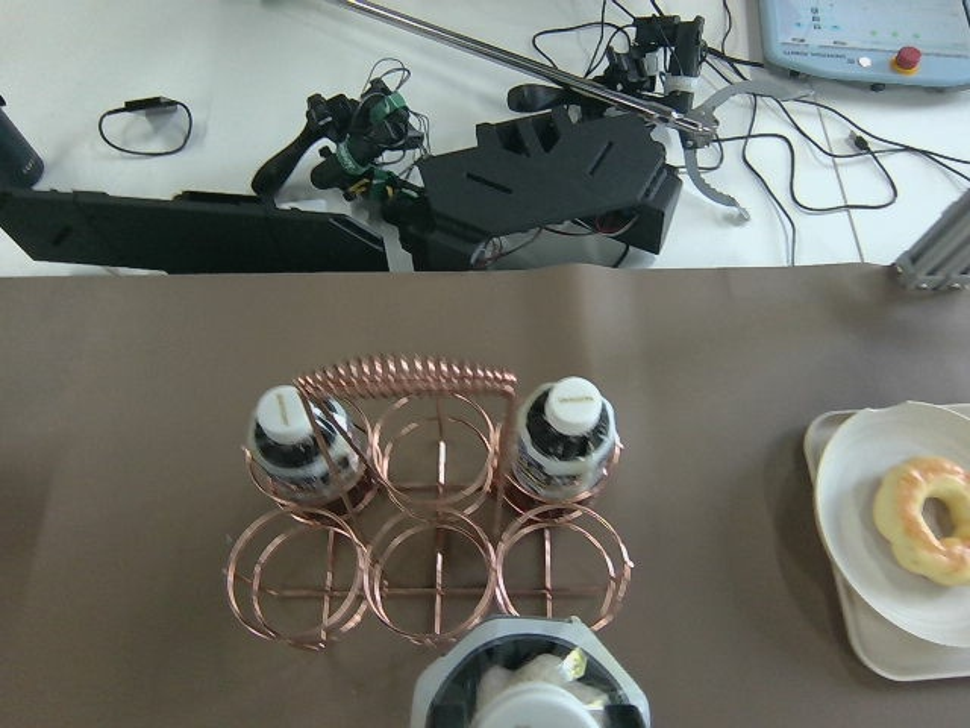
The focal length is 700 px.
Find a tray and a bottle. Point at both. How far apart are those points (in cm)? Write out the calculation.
Tray: at (898, 655), depth ~ 54.4 cm
Bottle: at (567, 428), depth ~ 40.8 cm
Difference across the image ~ 33.1 cm
Depth difference = 54.4 - 40.8 = 13.6 cm
Straight-line distance = sqrt(difference across the image**2 + depth difference**2) = sqrt(33.1**2 + 13.6**2) = 35.8 cm
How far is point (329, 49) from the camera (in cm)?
98.1
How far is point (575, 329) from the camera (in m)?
0.669
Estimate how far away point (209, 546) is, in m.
0.583
